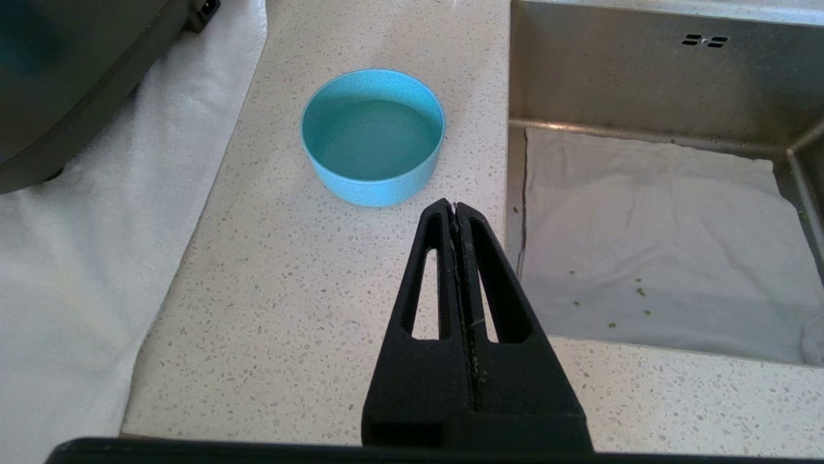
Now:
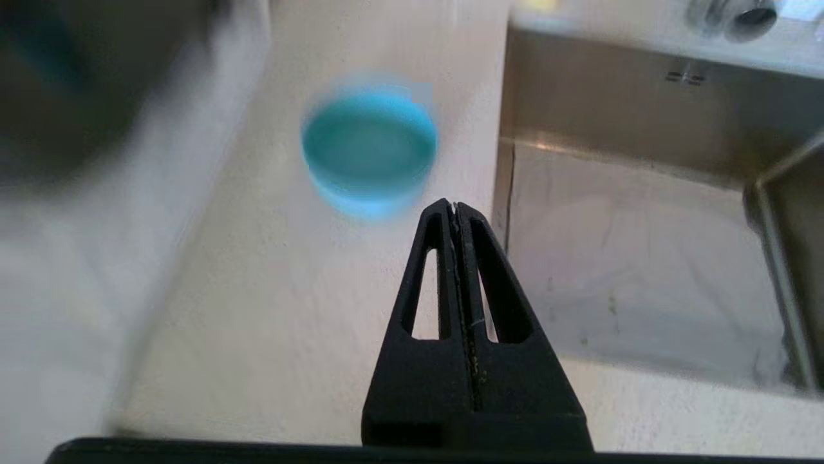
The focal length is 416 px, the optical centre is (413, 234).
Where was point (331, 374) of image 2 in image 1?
[345, 369]
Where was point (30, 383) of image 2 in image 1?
[36, 392]
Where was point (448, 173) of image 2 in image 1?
[458, 160]
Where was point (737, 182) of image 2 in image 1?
[766, 151]
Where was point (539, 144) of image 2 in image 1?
[551, 124]
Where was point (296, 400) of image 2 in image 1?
[309, 398]
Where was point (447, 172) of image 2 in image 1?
[456, 158]
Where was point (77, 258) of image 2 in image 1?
[79, 262]
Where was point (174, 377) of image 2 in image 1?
[181, 379]
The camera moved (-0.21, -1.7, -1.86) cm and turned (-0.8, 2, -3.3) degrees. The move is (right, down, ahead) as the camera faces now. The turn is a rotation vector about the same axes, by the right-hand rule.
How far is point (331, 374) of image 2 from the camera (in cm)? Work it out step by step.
Match in image 1: (345, 369)
Lens distortion: small
Without the rotation = (345, 369) rotated by (0.8, -2, 3.3) degrees = (323, 359)
Shift in y = 359 - 374 = -15 px
Pixels from centre = 359 - 234 = 125 px
Depth = (focal length * move down - pixels from centre * move ahead) / shift = (416 * (-1.7) - 125 * (-1.86)) / (-15) = (-707.2 - (-232.5)) / (-15) = -474.7 / (-15) = 31.6 cm
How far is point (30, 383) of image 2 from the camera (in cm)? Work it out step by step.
Match in image 1: (36, 392)
Lens distortion: small
Without the rotation = (36, 392) rotated by (0.8, -2, 3.3) degrees = (2, 368)
Shift in x = 2 - 30 = -28 px
Pixels from centre = 2 - 413 = -411 px
Depth = (focal length * move right - pixels from centre * move ahead) / shift = (416 * (-0.21) - (-411) * (-1.86)) / (-28) = (-87.36 - 764.46) / (-28) = -851.82 / (-28) = 30.4 cm
